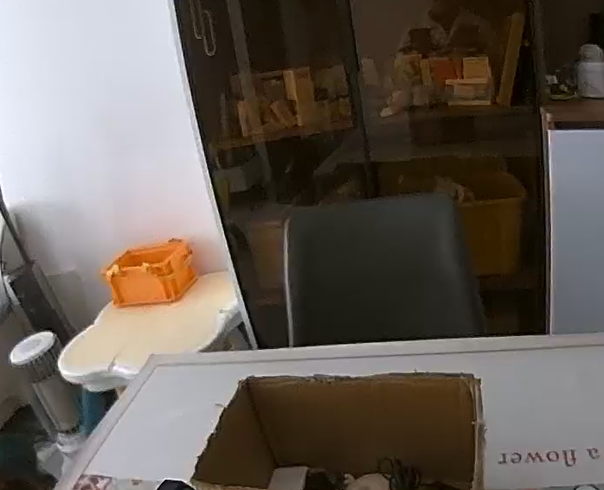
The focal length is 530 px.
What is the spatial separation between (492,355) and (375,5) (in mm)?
861

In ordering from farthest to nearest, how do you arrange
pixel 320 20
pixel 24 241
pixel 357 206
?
pixel 24 241, pixel 320 20, pixel 357 206

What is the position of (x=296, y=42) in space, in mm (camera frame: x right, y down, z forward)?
(-31, -495, 1243)

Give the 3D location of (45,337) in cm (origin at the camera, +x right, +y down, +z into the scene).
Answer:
(-90.1, 27.6, 168.0)

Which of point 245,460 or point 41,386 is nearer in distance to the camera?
point 245,460

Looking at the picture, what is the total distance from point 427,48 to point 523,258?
606 millimetres

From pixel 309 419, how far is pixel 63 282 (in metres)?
1.953

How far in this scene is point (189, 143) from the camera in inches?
69.53

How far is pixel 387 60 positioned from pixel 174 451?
38.33 inches

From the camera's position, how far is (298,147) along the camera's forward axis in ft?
4.501

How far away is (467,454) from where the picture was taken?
479mm

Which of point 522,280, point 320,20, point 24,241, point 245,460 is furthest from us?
point 24,241

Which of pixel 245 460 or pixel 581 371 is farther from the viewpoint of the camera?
pixel 581 371

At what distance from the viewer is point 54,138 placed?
6.281ft

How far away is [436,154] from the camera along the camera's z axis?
1296mm

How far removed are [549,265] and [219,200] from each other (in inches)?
33.52

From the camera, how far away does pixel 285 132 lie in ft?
4.423

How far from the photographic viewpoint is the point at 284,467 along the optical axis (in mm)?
546

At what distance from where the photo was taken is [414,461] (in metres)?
0.502

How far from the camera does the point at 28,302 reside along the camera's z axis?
75.28 inches

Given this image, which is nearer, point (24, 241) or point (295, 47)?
point (295, 47)

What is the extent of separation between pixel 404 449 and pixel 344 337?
605 mm

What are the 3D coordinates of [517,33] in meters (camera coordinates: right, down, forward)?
(0.457, -0.499, 1.074)
